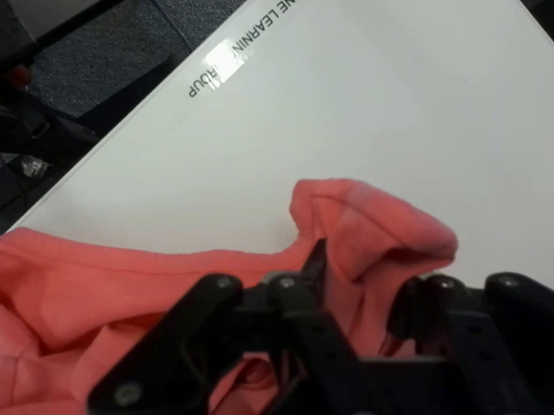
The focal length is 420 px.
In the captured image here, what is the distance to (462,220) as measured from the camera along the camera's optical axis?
0.293 m

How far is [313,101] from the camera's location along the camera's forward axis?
27.0 cm

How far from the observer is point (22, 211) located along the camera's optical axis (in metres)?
0.965

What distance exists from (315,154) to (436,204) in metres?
0.089

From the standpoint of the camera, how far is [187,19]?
100.1 cm

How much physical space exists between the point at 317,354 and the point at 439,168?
0.228 m

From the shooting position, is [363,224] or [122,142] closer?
[363,224]

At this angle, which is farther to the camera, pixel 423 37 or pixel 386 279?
pixel 423 37

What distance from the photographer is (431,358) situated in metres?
0.094

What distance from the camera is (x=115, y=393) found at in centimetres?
8.2

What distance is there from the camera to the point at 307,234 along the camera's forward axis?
188 mm

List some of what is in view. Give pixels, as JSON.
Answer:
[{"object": "shirt", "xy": [94, 276]}]

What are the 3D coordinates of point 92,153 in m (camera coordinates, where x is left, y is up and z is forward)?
(0.114, 0.033, 0.257)

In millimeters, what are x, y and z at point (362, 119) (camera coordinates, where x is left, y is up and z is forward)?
(-55, 57, 276)

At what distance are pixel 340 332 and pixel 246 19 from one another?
21.7 centimetres

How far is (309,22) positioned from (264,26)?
28mm

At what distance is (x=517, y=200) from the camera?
29.6 cm
